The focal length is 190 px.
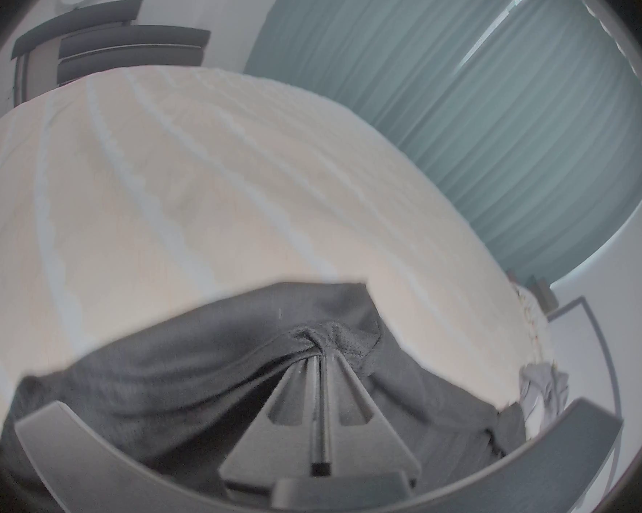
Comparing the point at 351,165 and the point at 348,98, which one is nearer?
the point at 351,165

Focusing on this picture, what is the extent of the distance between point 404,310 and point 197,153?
245mm

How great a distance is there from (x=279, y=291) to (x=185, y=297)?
5.2cm

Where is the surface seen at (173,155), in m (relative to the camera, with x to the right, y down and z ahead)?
(-0.131, -0.089, 0.126)

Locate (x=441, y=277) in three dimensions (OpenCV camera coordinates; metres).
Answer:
(0.180, 0.031, 0.252)

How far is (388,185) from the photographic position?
349 millimetres

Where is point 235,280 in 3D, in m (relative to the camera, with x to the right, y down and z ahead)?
(-0.049, 0.014, 0.102)

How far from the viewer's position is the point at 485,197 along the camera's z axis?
97.6 cm

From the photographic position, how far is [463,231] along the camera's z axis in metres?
0.59

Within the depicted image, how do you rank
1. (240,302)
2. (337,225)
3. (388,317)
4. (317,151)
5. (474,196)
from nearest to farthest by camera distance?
(240,302) → (388,317) → (337,225) → (317,151) → (474,196)

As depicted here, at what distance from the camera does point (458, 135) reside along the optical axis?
89.1cm

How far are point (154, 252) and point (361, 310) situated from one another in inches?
5.41

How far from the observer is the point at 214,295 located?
3.58 inches

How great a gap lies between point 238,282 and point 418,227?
30.9cm

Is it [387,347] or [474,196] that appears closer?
[387,347]

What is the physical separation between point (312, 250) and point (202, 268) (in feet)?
0.26

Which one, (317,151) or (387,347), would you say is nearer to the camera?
(387,347)

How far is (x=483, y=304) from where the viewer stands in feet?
1.04

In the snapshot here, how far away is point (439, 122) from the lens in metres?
0.91

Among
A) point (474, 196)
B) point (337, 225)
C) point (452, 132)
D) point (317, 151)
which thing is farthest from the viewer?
point (474, 196)

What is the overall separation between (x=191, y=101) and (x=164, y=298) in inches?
11.95

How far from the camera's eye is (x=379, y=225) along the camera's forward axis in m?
0.23

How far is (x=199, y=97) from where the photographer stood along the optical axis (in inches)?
8.18
